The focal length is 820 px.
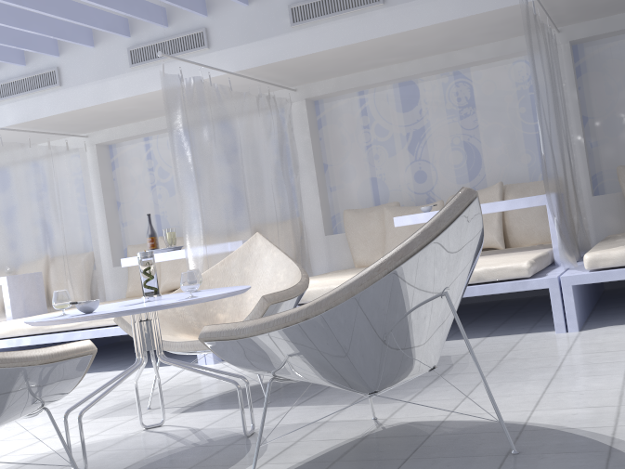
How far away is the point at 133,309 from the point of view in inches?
106

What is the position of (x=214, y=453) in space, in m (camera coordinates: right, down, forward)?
(-0.33, 0.75, 2.82)

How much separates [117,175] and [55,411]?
13.5 ft

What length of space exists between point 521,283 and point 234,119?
2.50m

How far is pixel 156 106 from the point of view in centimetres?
706

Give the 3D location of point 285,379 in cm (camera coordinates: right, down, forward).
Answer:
(-8, 45, 256)

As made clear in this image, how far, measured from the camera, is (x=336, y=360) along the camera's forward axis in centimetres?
226

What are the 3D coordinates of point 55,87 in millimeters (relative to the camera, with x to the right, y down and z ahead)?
(-2095, -1197, 6791)

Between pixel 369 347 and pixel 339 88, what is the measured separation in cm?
487

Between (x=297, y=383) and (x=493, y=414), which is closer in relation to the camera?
(x=493, y=414)

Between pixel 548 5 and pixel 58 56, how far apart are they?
3865mm

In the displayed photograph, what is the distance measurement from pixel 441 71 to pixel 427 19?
113cm

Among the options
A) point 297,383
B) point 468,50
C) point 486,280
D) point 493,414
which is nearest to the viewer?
point 493,414

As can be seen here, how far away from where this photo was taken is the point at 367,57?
626 cm

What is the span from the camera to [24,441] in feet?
11.7

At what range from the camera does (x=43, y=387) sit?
247 cm

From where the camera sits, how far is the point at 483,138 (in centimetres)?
662

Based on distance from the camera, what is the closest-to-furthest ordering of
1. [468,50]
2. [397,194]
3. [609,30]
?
[609,30]
[468,50]
[397,194]

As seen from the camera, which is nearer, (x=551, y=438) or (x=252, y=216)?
(x=551, y=438)

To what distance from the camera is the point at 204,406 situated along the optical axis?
3750mm

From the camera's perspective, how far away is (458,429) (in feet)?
8.67

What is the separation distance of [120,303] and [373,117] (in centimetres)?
407

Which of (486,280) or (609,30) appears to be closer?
(486,280)
